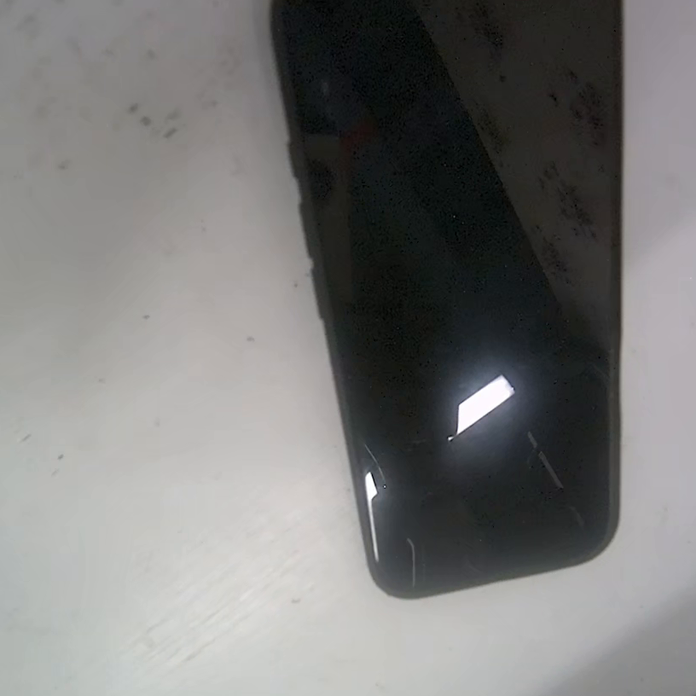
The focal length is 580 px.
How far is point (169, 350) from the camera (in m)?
0.147
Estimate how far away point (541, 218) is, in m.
0.136
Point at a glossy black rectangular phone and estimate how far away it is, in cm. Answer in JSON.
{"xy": [450, 44], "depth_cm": 12.3}
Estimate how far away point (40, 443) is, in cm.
15.2
